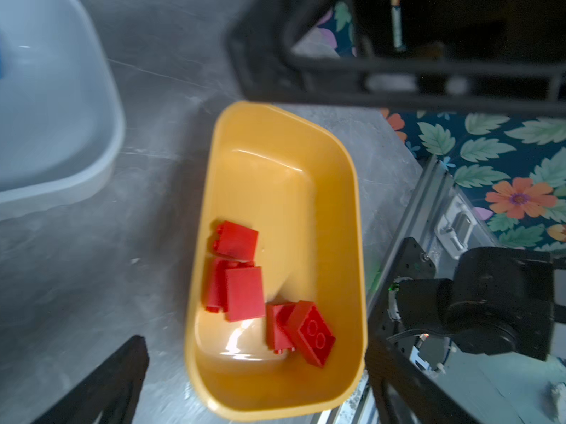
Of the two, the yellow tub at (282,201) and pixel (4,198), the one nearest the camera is pixel (4,198).
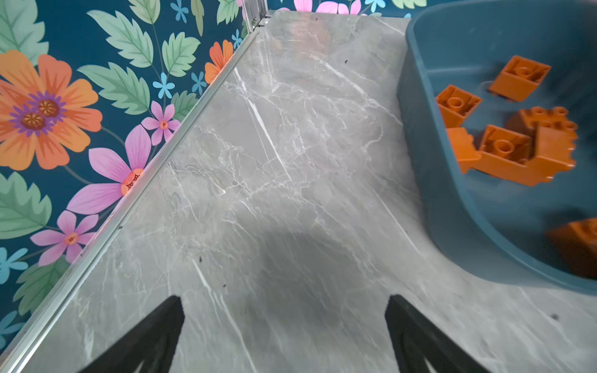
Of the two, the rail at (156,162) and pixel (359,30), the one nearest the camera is the rail at (156,162).
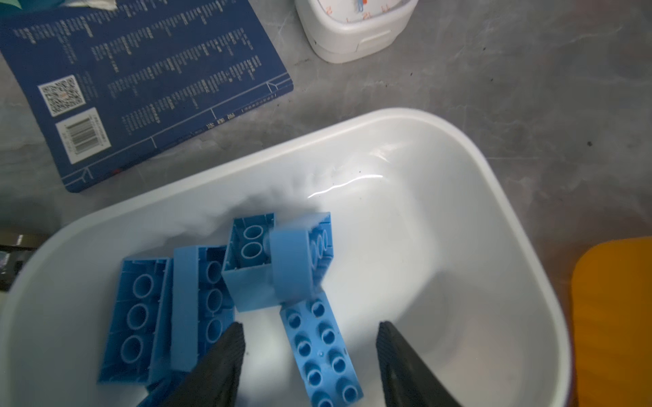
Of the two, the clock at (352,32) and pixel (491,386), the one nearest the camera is pixel (491,386).
